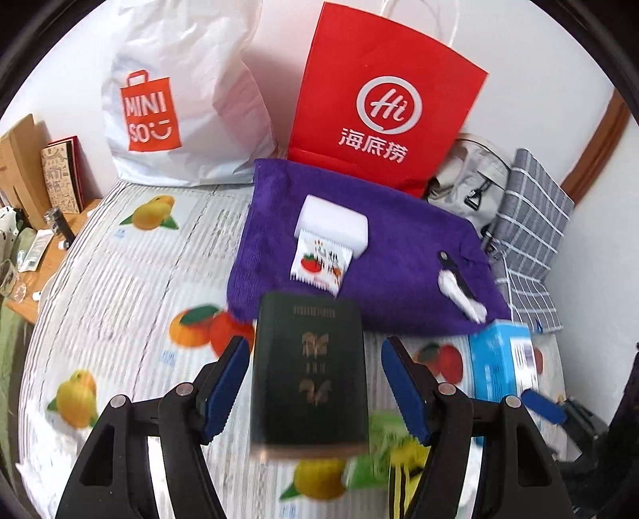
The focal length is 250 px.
Q1. Which is farther from the spot the photo was taken from, the purple towel near column 399, row 239 or the red paper bag near column 383, row 99?
A1. the purple towel

Q2. How far is the grey backpack near column 467, row 187 from where the picture was taken? Roughly is fine. Say it as you would aloud.
A2. thirteen inches

Q3. Please tell me whether the black clip near column 447, row 259 or the fruit-print cloth near column 120, row 279 is farther from the camera.
A3. the black clip

Q4. What's the 3D distance the white shopping bag near column 180, row 99 to the blue box near column 503, row 359? Roughly is fine. Say it as you would aloud.
A4. seventeen inches

Q5. Check which of pixel column 509, row 228 and the blue box near column 503, row 359 is farther from the camera.
A5. pixel column 509, row 228

